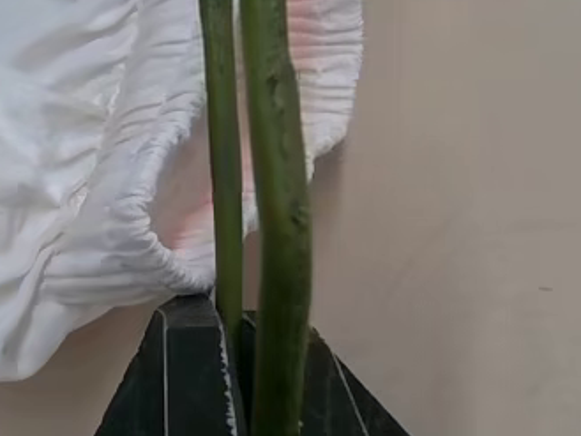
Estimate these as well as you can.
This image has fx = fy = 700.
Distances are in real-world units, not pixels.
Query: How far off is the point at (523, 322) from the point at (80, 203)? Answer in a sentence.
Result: I get 9.6 cm.
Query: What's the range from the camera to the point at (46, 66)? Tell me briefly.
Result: 12.0 cm.
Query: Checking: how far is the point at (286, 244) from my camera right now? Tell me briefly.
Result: Maybe 6.2 cm.
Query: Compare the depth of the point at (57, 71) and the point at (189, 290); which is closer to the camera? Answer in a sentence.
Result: The point at (189, 290) sits closer.
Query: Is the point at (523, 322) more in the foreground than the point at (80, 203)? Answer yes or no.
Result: No
